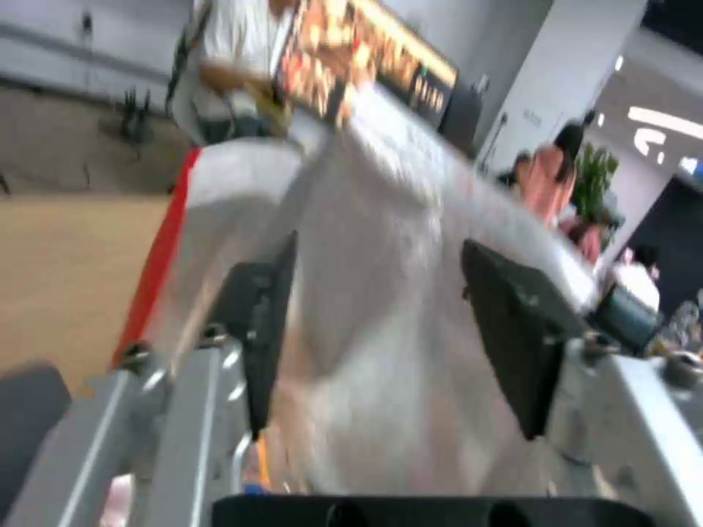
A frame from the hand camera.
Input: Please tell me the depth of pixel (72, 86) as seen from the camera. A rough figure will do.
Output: Close to 2.4 meters.
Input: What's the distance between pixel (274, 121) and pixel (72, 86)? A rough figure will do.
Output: About 2.0 meters.
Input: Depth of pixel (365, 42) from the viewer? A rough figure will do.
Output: About 1.3 meters from the camera.
